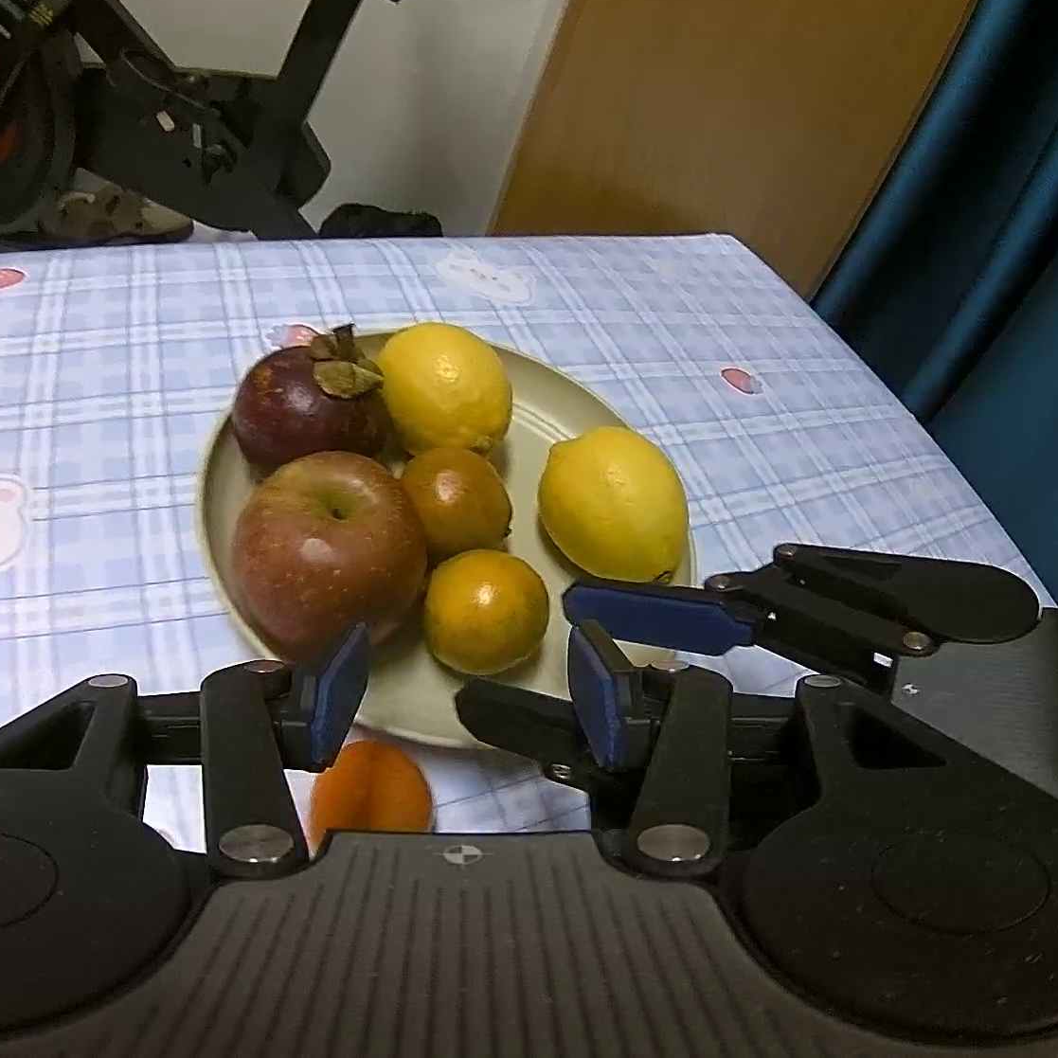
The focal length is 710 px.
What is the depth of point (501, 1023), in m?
0.040
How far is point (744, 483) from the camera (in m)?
0.349
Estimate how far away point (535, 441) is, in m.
0.314
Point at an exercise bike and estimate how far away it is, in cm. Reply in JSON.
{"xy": [118, 83], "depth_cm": 61.4}
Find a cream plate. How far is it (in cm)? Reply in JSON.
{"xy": [573, 405], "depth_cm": 31.8}
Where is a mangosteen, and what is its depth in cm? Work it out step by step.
Position in the image: (303, 410)
Edges: (232, 418), (382, 385)
Size in pixels = sqrt((382 - 232)**2 + (418 - 385)**2) = 154 px
Real size ~ 5.4 cm
Depth = focal length * real size / size in pixels = 710 * 5.4 / 154 = 24.9 cm
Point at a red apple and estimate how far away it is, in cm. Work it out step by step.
Position in the image: (327, 552)
Edges: (230, 594), (415, 513)
Size in pixels = sqrt((415 - 230)**2 + (594 - 513)**2) = 202 px
Real size ~ 6.1 cm
Depth = focal length * real size / size in pixels = 710 * 6.1 / 202 = 21.4 cm
